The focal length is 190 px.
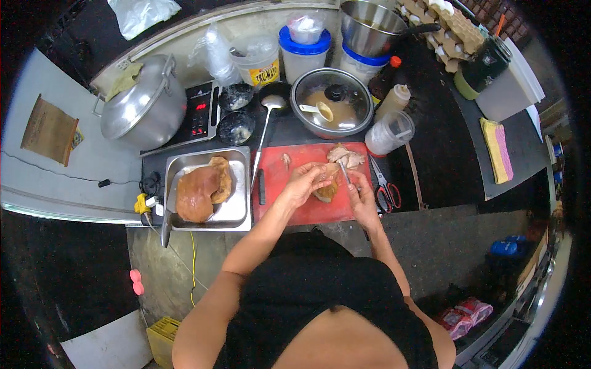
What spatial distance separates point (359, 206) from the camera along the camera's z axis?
0.374 m

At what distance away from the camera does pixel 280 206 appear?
0.382 meters

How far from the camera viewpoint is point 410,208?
0.571m

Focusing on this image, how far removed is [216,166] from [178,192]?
6.29 inches

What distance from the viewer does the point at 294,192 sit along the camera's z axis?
384 millimetres

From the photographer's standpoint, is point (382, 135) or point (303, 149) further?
point (303, 149)

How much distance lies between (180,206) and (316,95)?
639mm

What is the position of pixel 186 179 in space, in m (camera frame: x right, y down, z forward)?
(-0.331, -0.035, 0.546)

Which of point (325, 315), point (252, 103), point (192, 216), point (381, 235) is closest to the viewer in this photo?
point (325, 315)

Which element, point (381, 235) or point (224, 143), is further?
point (224, 143)

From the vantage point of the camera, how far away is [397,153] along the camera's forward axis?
0.613 m

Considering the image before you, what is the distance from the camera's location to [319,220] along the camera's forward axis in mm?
581

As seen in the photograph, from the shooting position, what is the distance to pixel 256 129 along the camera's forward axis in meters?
0.592

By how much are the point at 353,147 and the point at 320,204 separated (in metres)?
0.227

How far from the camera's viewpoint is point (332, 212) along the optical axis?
1.897 ft

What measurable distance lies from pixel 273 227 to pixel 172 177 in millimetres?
480

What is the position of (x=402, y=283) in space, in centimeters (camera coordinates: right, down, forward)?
(25.9, 21.4, 33.6)

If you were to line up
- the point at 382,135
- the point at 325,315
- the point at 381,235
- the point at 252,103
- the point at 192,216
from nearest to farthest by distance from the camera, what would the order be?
1. the point at 325,315
2. the point at 381,235
3. the point at 382,135
4. the point at 192,216
5. the point at 252,103

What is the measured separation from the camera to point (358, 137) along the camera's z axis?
60.1cm

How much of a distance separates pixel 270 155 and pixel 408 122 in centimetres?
45.6

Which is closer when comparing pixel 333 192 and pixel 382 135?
pixel 382 135

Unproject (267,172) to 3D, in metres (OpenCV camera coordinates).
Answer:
(-0.072, -0.056, 0.612)

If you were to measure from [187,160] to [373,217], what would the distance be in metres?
0.632
